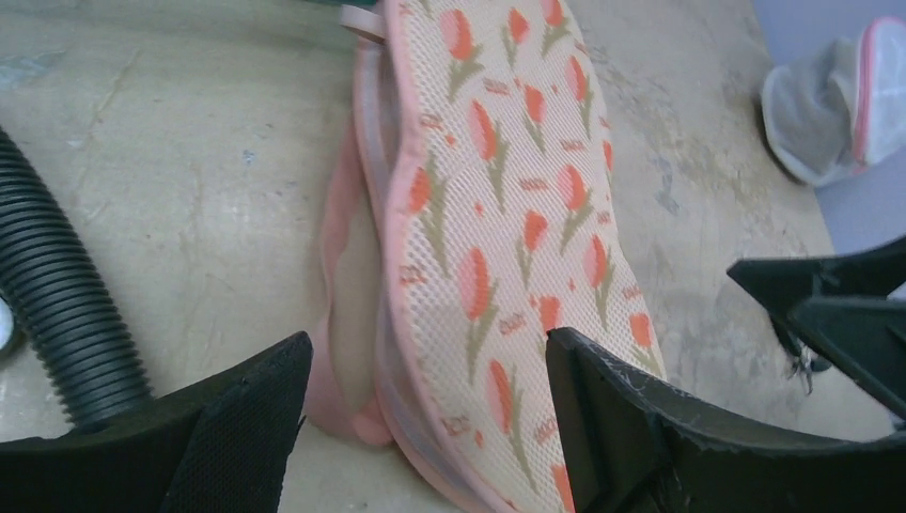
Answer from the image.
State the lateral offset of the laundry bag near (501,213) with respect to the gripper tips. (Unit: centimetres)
right: 2.7
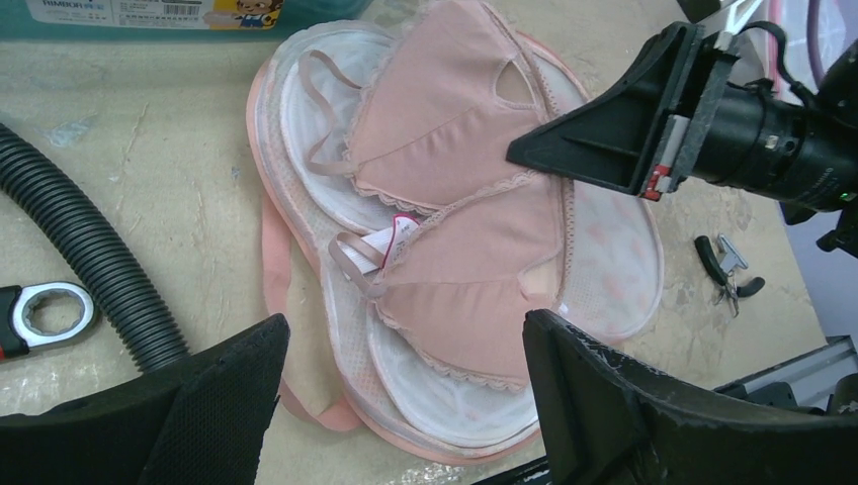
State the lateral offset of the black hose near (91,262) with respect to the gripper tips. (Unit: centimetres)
left: 16.0
